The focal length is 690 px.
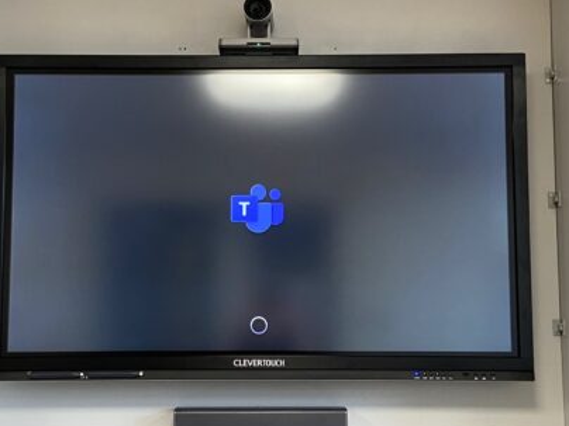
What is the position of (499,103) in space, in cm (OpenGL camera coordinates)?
(80, 41, -261)

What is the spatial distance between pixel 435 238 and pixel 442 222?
63mm

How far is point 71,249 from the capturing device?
254 cm

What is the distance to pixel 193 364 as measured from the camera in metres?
2.50

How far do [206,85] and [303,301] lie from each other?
35.1 inches

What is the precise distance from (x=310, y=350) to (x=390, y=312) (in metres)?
0.33

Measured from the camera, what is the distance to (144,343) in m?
2.52

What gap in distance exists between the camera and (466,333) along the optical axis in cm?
254

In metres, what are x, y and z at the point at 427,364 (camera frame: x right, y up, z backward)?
(0.52, -0.55, -2.52)

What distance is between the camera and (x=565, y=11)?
8.63 ft

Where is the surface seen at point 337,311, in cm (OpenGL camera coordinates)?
(19, -36, -255)

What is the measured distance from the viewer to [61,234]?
254 centimetres

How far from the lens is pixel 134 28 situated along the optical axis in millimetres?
2765

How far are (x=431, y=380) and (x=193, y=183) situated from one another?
3.70ft

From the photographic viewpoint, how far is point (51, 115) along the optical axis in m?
2.58

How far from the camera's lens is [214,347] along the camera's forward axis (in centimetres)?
252

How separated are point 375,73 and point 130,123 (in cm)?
94

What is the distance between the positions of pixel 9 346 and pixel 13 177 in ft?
2.05
